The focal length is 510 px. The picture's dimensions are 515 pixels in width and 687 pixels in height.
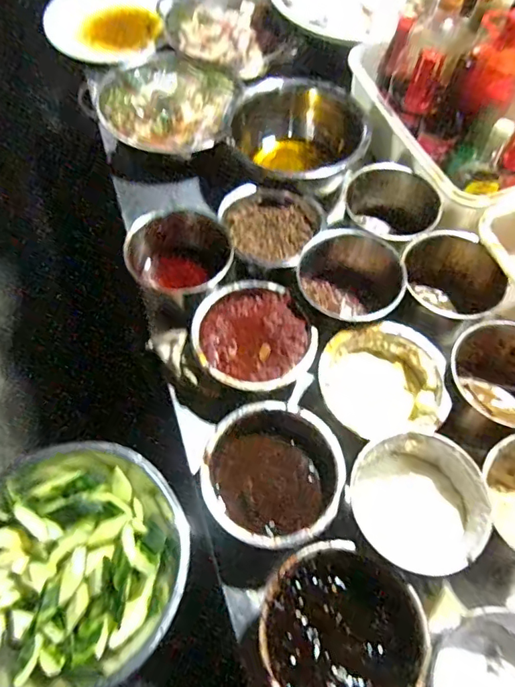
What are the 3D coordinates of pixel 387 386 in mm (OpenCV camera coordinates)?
(182, 61, 709)

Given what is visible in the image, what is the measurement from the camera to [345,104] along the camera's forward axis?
0.85 m

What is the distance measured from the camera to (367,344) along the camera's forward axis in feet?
2.37

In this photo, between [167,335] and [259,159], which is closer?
[167,335]

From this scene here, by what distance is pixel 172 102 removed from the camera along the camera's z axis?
967 millimetres

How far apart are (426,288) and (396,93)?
34.6cm

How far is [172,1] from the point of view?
1135mm

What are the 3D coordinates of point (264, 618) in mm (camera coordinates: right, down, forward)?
(7, 286, 526)

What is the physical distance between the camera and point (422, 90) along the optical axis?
0.83m

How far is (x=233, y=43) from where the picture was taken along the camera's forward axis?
1.09 metres

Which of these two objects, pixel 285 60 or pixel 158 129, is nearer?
pixel 158 129

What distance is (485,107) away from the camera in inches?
29.81

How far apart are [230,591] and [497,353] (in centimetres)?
49.5

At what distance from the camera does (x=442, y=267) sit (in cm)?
80.2

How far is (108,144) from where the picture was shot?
96.6cm

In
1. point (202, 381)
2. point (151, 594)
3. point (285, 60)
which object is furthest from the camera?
point (285, 60)

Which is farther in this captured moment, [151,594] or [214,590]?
[214,590]

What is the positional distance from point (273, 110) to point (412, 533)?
71.8cm

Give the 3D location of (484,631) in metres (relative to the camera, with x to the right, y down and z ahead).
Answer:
(0.251, 0.319, 0.561)

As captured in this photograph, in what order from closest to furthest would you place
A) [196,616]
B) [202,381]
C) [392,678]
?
[392,678] < [196,616] < [202,381]

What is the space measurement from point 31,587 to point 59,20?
1.22 meters

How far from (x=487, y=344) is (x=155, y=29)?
985 mm

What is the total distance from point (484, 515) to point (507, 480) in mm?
131
